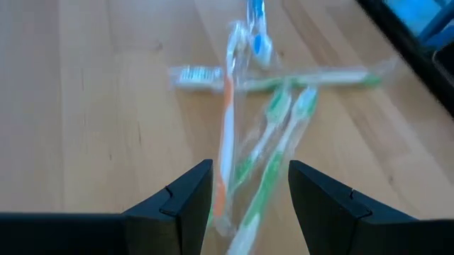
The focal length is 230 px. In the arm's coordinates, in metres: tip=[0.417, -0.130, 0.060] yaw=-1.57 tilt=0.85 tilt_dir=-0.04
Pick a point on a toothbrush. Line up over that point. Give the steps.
Toothbrush: at (277, 112)
Going straight down, the gripper lands at: (239, 198)
Offset right in the picture ~ 0.031 m
Offset up in the picture ~ 0.065 m
Picture right, in the arm's axes = (cos(yaw), sin(yaw)) = (cos(-1.57), sin(-1.57)) = (0.001, -1.000)
Picture up, in the arm's axes = (-sin(yaw), cos(yaw)) = (1.000, 0.001)
Move = offset right * picture right + offset up * picture up = 0.031 * (0.001, -1.000) + 0.065 * (1.000, 0.001) = (0.065, -0.031) m
New position = tip + move = (0.417, -0.130) + (0.065, -0.031) = (0.482, -0.161) m
Length of the move = sqrt(0.065**2 + (-0.031)**2) = 0.072 m
Lined up to begin with (within 0.02 m)? 0.072 >= 0.02, so no
